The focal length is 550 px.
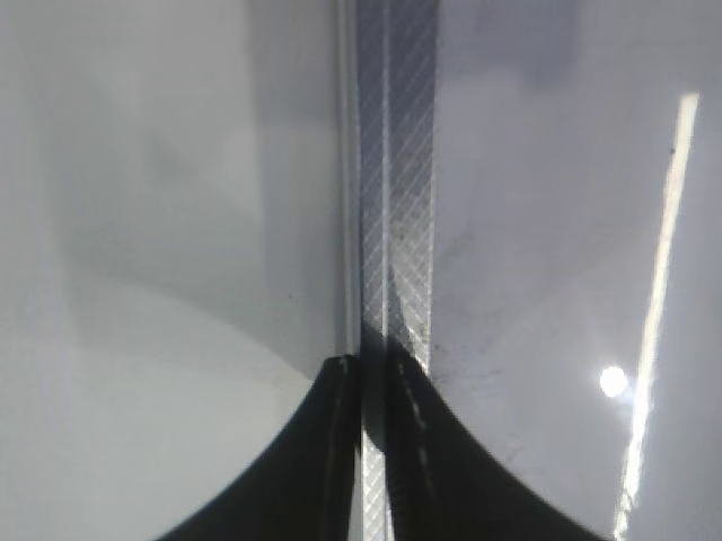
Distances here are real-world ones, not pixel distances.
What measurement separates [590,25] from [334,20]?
51 mm

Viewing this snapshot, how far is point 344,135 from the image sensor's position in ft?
0.350

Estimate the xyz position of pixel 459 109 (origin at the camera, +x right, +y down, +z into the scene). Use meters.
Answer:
(0.019, -0.028, 0.109)

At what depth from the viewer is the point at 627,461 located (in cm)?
15.3

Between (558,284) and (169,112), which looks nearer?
(169,112)

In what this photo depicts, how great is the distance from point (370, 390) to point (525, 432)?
0.157 feet

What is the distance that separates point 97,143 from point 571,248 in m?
0.099

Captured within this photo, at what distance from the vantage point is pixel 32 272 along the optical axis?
0.101 meters

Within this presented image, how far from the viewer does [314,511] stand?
6.6 cm

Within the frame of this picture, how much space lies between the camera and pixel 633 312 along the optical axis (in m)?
0.137

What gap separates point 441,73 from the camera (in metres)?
0.106

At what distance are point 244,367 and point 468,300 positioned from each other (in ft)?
0.168

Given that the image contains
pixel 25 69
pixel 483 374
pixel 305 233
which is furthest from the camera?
pixel 483 374

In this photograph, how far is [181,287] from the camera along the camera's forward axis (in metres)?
0.109

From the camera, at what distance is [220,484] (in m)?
0.127

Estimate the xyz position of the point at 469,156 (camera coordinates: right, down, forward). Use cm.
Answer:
(2.2, -2.0, 11.3)

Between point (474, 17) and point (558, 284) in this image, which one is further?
point (558, 284)

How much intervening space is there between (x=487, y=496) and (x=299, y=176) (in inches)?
2.56

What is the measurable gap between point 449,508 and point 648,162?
9.3 centimetres

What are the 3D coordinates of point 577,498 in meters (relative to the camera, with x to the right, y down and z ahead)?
(0.059, 0.067, 0.153)

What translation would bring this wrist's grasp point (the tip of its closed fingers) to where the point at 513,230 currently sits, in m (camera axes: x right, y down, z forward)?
(0.031, -0.040, 0.001)

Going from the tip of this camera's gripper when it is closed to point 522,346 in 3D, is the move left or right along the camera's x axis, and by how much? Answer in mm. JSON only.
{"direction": "right", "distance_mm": 36}

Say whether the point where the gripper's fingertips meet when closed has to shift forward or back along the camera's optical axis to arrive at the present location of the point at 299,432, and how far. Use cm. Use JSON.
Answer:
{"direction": "back", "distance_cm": 3.4}

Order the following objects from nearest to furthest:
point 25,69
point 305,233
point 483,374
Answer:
point 25,69 < point 305,233 < point 483,374

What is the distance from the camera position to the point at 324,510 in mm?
67

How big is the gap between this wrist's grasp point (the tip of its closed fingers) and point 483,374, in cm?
3.0
